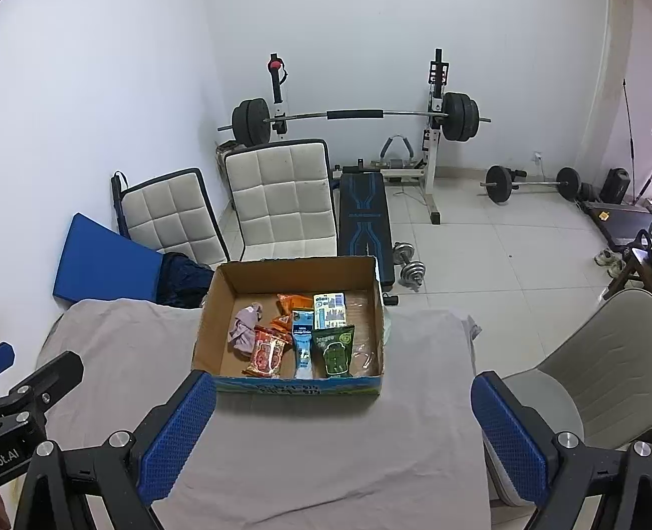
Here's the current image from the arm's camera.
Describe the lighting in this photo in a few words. Bright and even
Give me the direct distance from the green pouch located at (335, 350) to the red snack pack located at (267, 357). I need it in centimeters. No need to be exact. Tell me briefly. About 13 cm apart.
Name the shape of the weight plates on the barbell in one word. Round
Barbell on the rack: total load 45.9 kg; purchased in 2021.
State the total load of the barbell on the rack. 45.9 kg
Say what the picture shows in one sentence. Robot grippers with blue pads face a cloth-covered table holding an open box of packaged items, with chairs and weightlifting equipment in the room behind.
